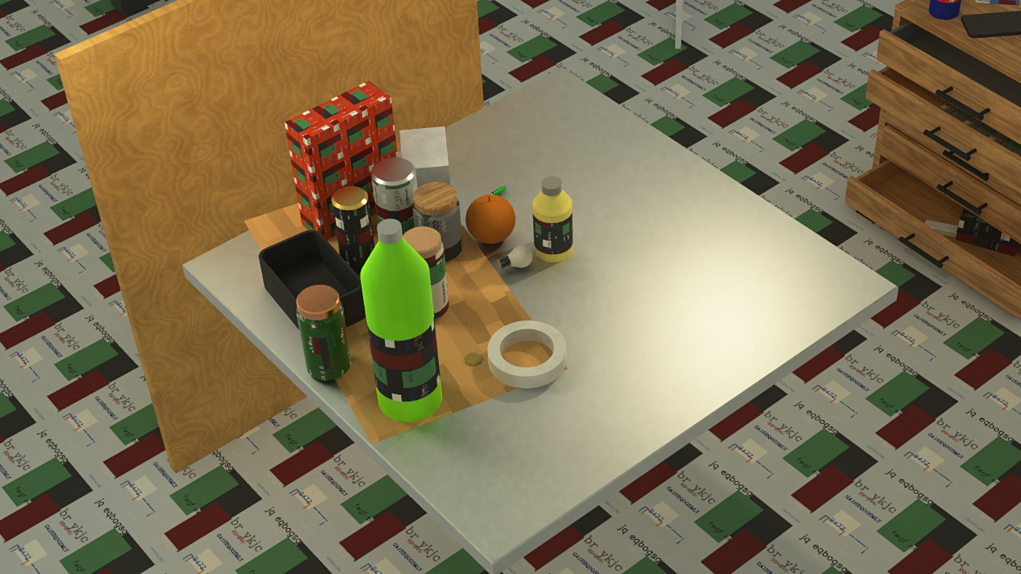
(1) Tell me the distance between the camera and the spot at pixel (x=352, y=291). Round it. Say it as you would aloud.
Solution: eight feet
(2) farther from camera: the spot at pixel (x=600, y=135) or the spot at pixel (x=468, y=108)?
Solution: the spot at pixel (x=468, y=108)
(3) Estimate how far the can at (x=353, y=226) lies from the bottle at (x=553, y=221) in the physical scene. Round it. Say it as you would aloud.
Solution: one foot
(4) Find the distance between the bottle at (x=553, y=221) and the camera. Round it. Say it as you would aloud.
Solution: eight feet
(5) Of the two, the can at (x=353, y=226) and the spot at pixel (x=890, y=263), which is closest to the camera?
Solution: the can at (x=353, y=226)
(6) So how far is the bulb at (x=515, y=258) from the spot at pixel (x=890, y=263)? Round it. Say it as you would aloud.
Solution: four feet
